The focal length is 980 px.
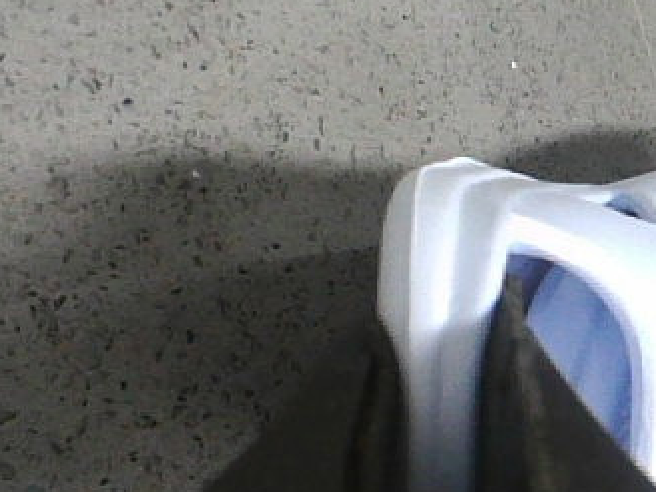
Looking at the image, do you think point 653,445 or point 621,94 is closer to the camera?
point 653,445

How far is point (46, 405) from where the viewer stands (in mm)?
196

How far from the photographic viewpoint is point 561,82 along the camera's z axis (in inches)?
13.57

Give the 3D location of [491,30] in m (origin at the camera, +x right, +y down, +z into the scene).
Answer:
(0.055, -0.072, 0.321)

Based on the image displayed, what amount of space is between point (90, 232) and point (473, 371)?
11.4 centimetres

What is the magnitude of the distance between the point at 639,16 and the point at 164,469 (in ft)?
0.944

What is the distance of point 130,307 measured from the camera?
21.1 centimetres

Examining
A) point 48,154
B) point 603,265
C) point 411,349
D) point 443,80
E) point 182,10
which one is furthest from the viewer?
point 443,80

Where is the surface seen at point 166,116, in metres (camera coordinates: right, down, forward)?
(-0.036, -0.030, 0.226)

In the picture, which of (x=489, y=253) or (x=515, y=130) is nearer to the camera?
(x=489, y=253)

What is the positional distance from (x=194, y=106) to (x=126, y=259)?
0.137 ft

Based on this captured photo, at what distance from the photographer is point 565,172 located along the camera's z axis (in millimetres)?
334

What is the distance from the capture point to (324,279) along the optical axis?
9.78 inches

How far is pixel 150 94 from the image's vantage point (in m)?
0.225

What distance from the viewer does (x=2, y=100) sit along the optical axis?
0.660 ft

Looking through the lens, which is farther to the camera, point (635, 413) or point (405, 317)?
point (635, 413)

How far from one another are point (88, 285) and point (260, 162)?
0.055 m

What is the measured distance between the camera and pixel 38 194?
20.3 centimetres

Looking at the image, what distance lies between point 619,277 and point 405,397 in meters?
0.042

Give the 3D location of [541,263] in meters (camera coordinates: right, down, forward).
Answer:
(0.033, 0.003, 0.151)

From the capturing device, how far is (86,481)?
0.650 feet

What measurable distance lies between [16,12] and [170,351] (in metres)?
0.077

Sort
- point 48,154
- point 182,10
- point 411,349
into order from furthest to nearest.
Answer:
1. point 182,10
2. point 48,154
3. point 411,349
